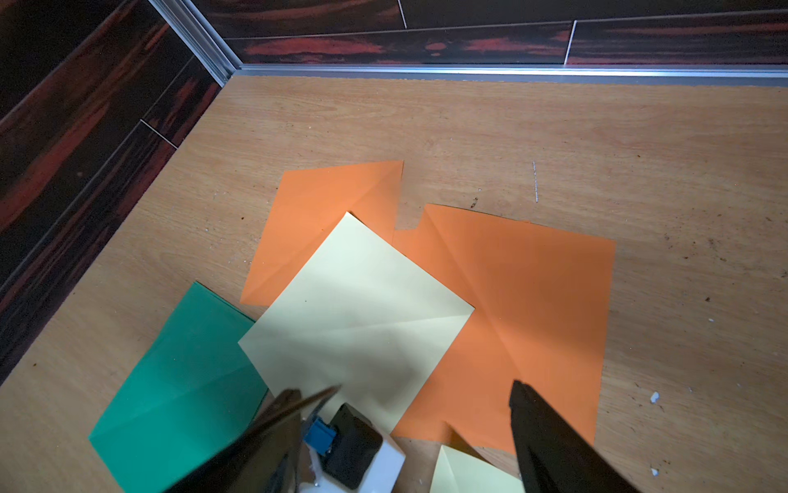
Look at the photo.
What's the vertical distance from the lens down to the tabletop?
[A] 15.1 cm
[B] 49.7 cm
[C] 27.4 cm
[C] 27.4 cm
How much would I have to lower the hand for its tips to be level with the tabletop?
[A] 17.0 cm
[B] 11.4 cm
[A] 17.0 cm
